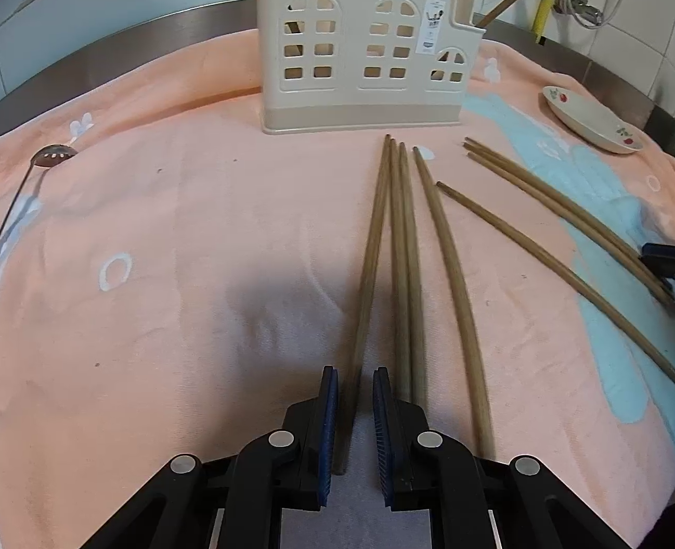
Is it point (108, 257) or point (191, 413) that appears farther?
point (108, 257)

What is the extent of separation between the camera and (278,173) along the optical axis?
8.26 inches

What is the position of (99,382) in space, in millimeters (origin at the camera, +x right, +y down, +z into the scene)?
(-114, 48, 115)

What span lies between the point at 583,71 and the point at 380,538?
77.1 cm

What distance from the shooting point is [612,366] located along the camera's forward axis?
12.9 centimetres

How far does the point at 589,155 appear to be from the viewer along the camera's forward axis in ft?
0.96

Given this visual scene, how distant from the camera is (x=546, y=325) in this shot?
0.475 ft

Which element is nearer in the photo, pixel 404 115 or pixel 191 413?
pixel 191 413

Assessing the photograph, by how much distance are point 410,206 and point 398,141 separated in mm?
88

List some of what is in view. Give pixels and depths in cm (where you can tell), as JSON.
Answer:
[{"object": "cream utensil holder", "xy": [360, 64], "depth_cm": 21.0}, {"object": "towel", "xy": [144, 272], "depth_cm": 15.5}, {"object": "spoon", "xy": [52, 156]}]

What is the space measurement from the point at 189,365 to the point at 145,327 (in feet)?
0.11

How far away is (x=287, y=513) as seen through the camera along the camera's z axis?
0.302 feet

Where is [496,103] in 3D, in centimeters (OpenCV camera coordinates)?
(20.7, -23.3, 34.7)

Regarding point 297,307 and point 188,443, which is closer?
point 188,443

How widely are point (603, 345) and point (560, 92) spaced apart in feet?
1.58

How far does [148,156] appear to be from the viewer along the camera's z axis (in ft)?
0.74

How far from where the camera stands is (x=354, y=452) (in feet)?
0.35

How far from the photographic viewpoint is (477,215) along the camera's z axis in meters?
0.19
